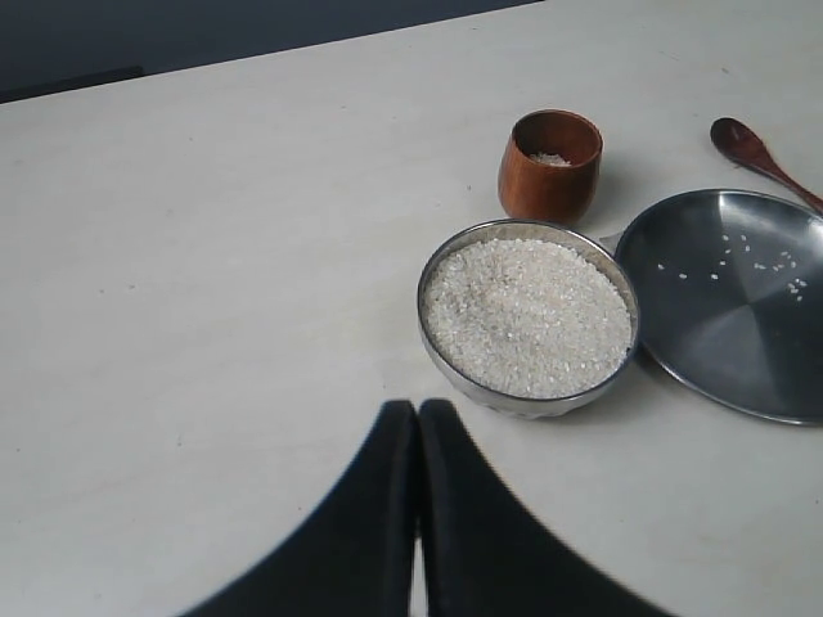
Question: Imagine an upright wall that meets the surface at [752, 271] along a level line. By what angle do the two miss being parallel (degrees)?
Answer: 80

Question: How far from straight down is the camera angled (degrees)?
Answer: 35

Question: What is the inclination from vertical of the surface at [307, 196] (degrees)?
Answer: 90

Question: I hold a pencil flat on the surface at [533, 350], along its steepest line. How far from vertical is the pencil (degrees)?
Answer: 80

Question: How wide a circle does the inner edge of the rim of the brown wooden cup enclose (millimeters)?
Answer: 66

